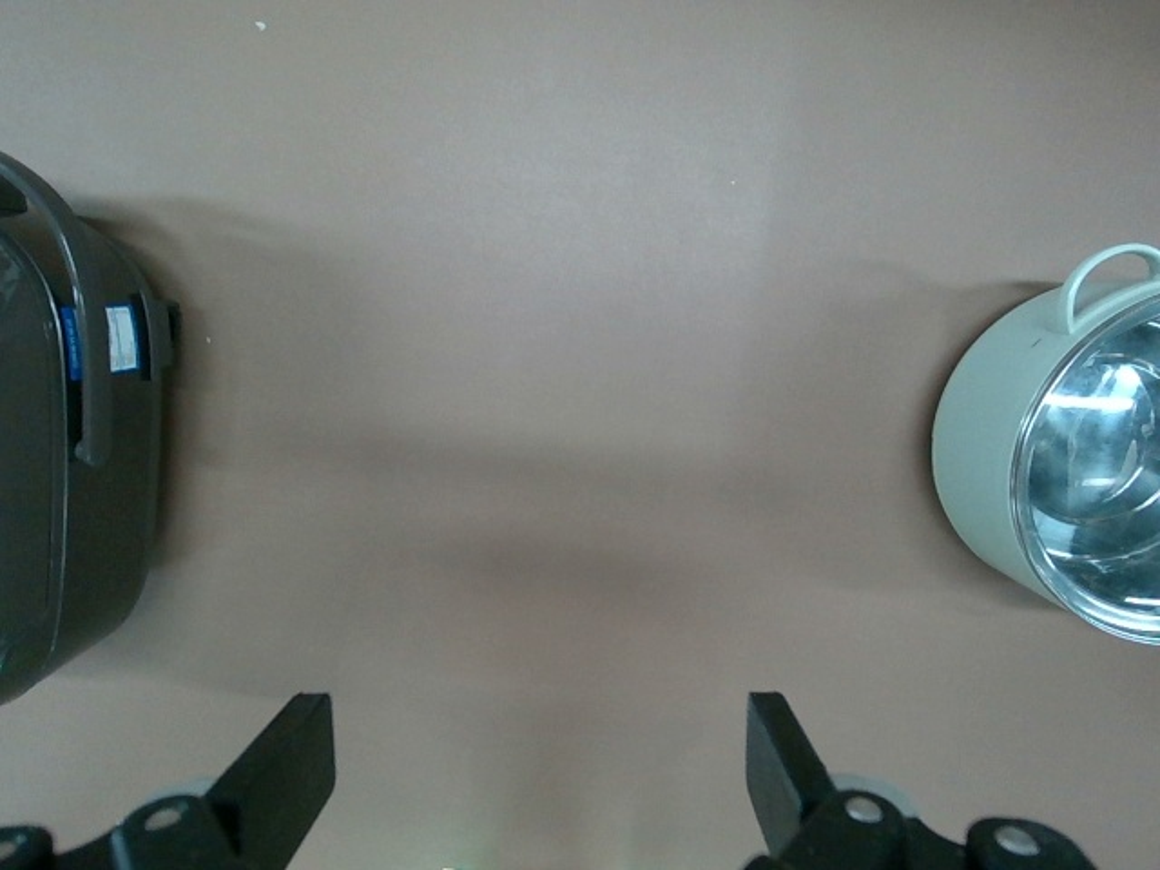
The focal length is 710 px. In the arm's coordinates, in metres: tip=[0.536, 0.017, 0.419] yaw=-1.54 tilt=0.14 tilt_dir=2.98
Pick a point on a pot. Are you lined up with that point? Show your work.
Pot: at (988, 435)
Where the gripper would land: (586, 405)
Gap right in the image: about 0.279 m
Gap up in the image: about -0.010 m
Image right, in the arm's axes = (cos(yaw), sin(yaw)) = (cos(-1.54), sin(-1.54)) = (0.031, -1.000)
Image up, in the arm's axes = (-sin(yaw), cos(yaw)) = (1.000, 0.031)
Move = gap right * image right + gap up * image up = 0.279 * (0.031, -1.000) + (-0.010) * (1.000, 0.031) = (-0.001, -0.279) m
New position = tip + move = (0.536, 0.017) + (-0.001, -0.279) = (0.535, -0.262) m
Distance to move = sqrt((-0.001)^2 + (-0.279)^2) = 0.279 m
Lined up (within 0.02 m)? 0.279 >= 0.02, so no
